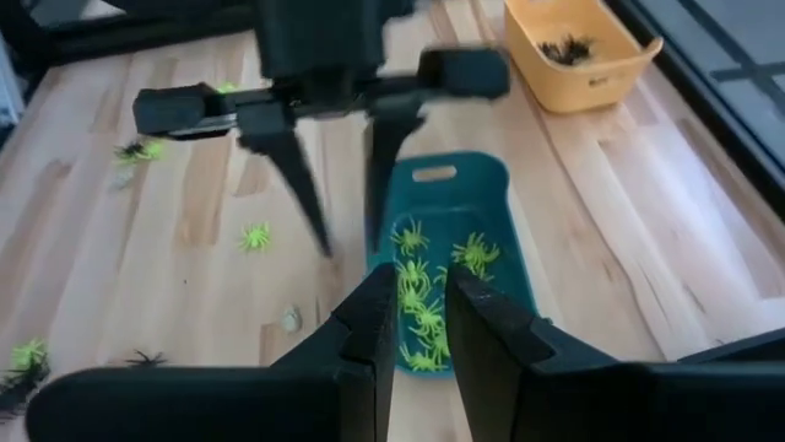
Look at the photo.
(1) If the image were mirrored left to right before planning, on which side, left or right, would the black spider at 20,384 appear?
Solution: right
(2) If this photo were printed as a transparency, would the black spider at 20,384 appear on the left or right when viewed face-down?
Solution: right
